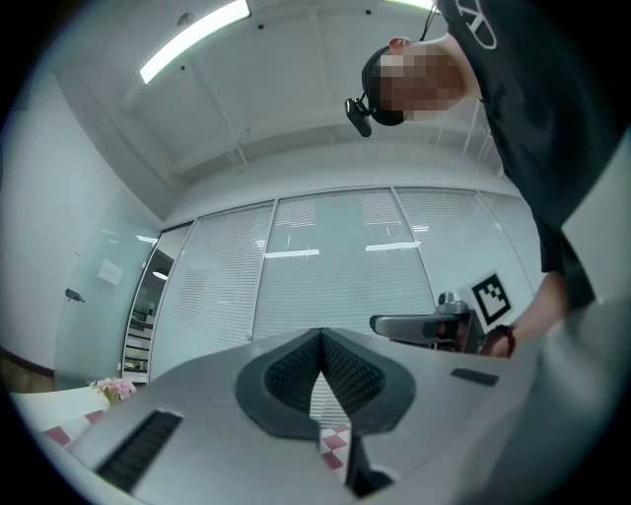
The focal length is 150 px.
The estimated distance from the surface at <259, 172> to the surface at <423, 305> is 2141 millimeters.
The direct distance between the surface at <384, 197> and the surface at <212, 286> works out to 1577 millimeters.
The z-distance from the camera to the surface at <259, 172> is 1711 millimeters.
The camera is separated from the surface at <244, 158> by 1561 millimeters.
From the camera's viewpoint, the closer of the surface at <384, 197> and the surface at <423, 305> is the surface at <423, 305>.
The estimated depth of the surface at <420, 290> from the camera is 759 millimeters.
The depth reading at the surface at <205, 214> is 1472 millimeters.
